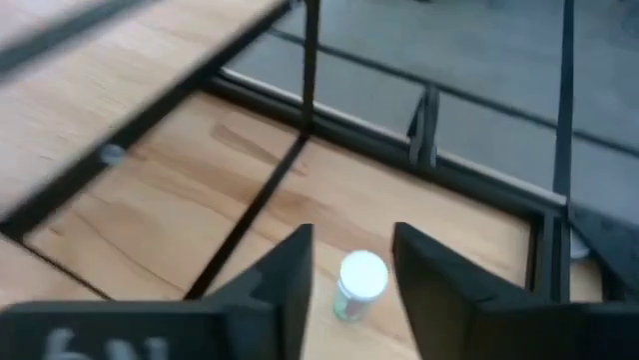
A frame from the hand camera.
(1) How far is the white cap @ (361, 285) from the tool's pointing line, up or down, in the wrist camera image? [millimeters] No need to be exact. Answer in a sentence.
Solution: The white cap @ (361, 285) is 54mm down.
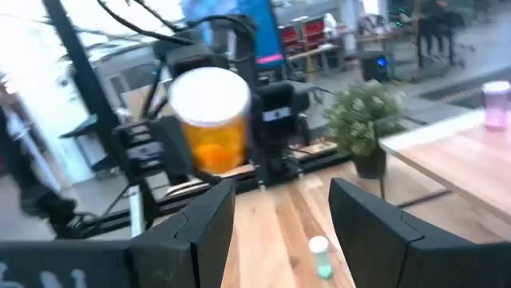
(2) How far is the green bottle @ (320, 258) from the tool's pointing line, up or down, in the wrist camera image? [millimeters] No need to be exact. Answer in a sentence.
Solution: The green bottle @ (320, 258) is 229mm down.
